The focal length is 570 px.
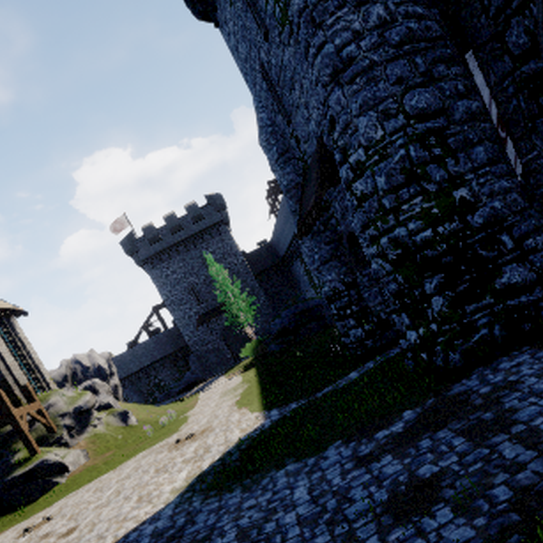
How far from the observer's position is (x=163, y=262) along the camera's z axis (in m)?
63.9

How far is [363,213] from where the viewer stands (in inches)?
524

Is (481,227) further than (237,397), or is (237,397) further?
(237,397)

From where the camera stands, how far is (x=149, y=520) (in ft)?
37.4

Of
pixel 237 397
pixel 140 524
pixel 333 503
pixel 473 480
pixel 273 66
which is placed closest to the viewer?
pixel 473 480

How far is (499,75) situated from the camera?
43.3 feet

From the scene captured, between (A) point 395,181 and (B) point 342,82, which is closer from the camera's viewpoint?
(A) point 395,181

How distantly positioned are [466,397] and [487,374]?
3.94 ft

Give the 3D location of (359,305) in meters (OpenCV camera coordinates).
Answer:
(3.25, 1.31, 20.43)

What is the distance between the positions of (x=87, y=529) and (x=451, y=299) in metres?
10.1

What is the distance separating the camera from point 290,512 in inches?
334

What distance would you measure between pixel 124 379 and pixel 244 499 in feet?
191

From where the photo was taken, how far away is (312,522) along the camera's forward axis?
7.65 m

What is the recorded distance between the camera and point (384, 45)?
12.8 metres

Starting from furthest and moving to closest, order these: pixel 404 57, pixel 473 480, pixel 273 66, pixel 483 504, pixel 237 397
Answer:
pixel 237 397 → pixel 273 66 → pixel 404 57 → pixel 473 480 → pixel 483 504

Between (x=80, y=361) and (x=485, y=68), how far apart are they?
32853mm

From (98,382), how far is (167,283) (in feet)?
97.1

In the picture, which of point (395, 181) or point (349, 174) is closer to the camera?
point (395, 181)

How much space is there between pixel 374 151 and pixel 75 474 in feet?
65.1

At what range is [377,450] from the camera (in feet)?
30.6

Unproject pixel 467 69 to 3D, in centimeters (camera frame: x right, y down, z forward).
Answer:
(462, -453, 1379)

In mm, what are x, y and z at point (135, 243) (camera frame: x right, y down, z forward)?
(-14020, -2329, 63623)

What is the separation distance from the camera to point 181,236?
64.0m
